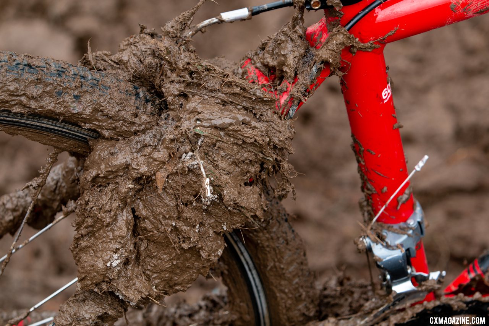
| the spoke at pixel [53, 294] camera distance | 44.2 centimeters. |
